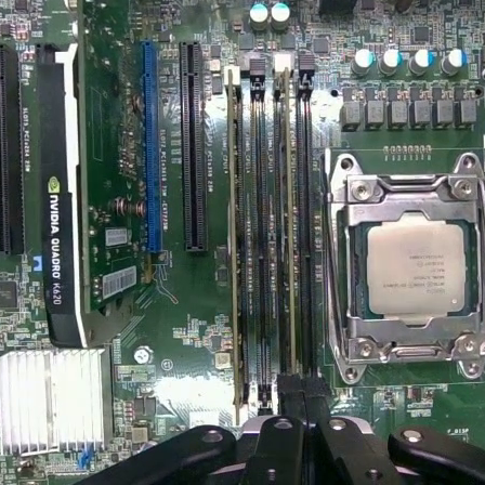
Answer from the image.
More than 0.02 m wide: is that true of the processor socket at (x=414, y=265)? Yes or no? yes
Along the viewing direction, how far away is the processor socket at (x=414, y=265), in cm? 18.7 cm
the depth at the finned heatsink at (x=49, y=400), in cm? 18.0 cm
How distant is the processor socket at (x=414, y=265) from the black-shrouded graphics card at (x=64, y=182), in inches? 5.5 in
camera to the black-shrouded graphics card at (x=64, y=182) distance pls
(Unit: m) 0.121 m
